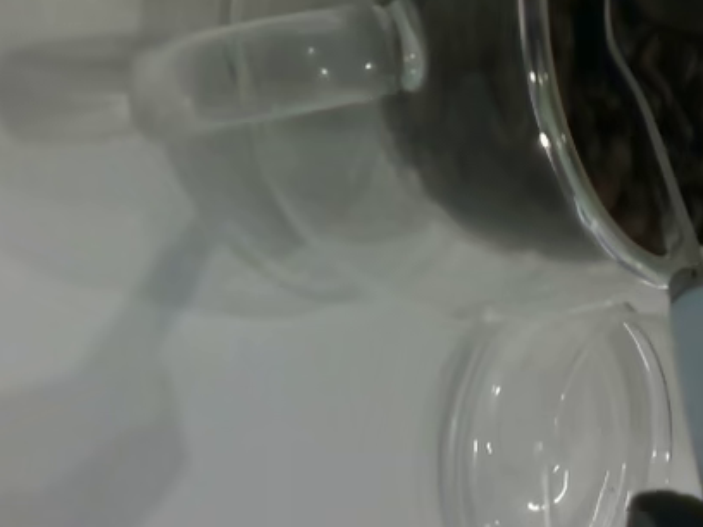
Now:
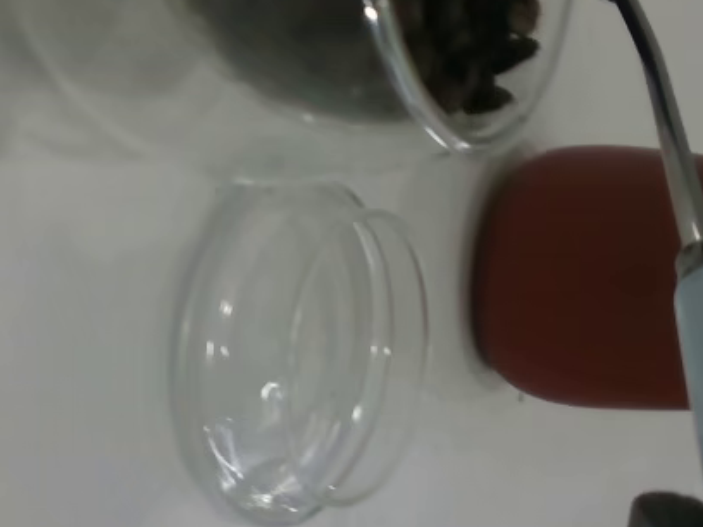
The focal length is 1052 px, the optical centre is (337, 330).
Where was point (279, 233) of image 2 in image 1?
[541, 340]
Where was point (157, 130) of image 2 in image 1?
[413, 264]
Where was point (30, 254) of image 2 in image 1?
[302, 390]
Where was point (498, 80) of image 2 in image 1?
out of view
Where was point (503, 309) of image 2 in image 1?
out of view
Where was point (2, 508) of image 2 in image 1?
out of view
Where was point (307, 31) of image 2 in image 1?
[517, 205]
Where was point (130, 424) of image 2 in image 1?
out of view
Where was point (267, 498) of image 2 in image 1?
out of view
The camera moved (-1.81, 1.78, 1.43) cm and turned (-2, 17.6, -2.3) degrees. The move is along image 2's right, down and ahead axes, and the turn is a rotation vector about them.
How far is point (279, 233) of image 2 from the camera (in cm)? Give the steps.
In image 1: (541, 340)
Lens distortion: small
Without the rotation = (541, 340) rotated by (2, -17.6, 2.3) degrees = (215, 305)
Shift in y = 305 − 233 = 72 px
Pixels from centre = 305 − 330 = -25 px
Depth = (focal length × move down − pixels from centre × move ahead) / shift = (1052 × 1.78 − (-25) × 1.43) / 72 = (1872.56 − (-35.75)) / 72 = 1908.31 / 72 = 26.5 cm
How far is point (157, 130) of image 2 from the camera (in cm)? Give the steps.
In image 1: (413, 264)
Lens distortion: small
Without the rotation = (413, 264) rotated by (2, -17.6, 2.3) degrees = (88, 221)
Shift in y = 221 − 130 = 91 px
Pixels from centre = 221 − 330 = -109 px
Depth = (focal length × move down − pixels from centre × move ahead) / shift = (1052 × 1.78 − (-109) × 1.43) / 91 = (1872.56 − (-155.87)) / 91 = 2028.43 / 91 = 22.3 cm
